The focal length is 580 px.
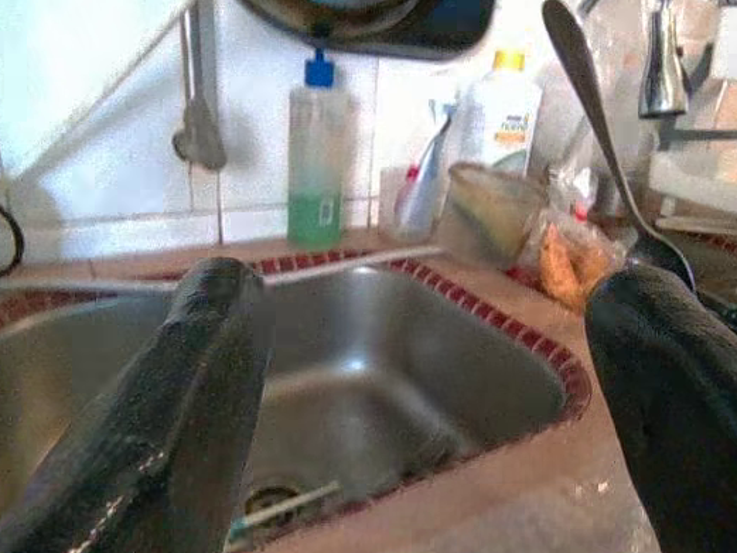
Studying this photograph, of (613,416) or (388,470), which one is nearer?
(613,416)

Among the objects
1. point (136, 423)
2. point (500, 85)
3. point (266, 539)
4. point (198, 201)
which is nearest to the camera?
point (136, 423)

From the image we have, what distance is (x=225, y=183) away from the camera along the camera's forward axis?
0.63 metres

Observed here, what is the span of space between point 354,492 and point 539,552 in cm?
27.6

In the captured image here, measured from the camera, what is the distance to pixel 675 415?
0.239 feet

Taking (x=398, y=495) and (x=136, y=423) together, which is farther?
(x=398, y=495)

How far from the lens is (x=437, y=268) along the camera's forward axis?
2.056ft

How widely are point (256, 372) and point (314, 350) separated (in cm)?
55.5

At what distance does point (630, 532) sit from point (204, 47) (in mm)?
531

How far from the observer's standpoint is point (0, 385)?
440 mm

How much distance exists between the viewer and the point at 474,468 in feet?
1.08

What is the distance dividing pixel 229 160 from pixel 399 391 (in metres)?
0.31

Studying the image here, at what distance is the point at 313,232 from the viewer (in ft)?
2.11

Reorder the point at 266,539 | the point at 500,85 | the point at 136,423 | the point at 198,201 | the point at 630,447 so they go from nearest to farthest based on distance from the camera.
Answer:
the point at 136,423 → the point at 630,447 → the point at 266,539 → the point at 198,201 → the point at 500,85

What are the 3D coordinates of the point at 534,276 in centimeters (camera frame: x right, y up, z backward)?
(17.6, 0.0, -59.8)

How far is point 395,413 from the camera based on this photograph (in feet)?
2.03

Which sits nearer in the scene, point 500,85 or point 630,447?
point 630,447

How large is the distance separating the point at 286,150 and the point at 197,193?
4.35 inches

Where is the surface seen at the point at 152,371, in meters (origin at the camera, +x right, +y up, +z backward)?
(-0.026, -0.011, -0.069)

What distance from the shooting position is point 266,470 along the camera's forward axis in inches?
21.43

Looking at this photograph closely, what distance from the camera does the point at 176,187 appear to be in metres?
0.60

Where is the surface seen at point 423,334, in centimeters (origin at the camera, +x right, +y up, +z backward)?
(5.9, -6.2, -60.9)

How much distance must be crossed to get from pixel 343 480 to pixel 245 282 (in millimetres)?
483
